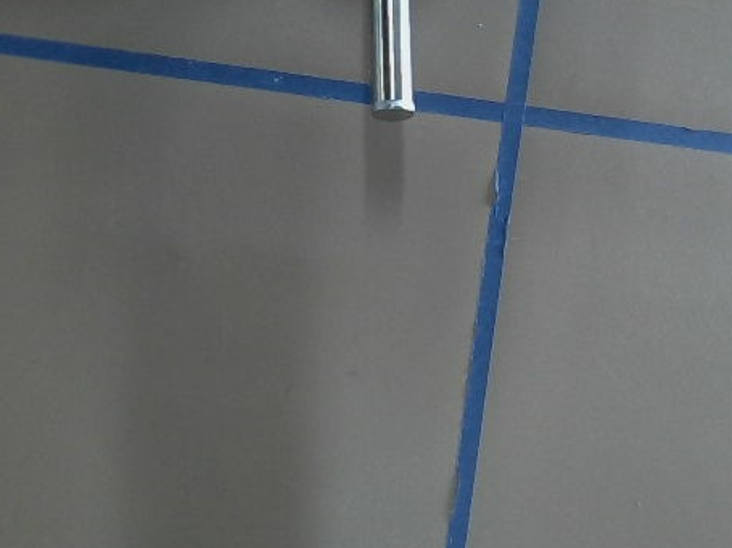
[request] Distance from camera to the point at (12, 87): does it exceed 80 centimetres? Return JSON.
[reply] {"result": false}
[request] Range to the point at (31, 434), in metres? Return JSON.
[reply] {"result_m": 0.378}
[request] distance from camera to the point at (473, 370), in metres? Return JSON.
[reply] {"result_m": 0.369}
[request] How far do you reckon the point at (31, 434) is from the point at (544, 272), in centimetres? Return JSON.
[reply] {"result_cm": 26.4}
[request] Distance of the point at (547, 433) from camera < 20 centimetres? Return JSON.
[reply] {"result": false}
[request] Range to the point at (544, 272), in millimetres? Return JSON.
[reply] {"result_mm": 367}
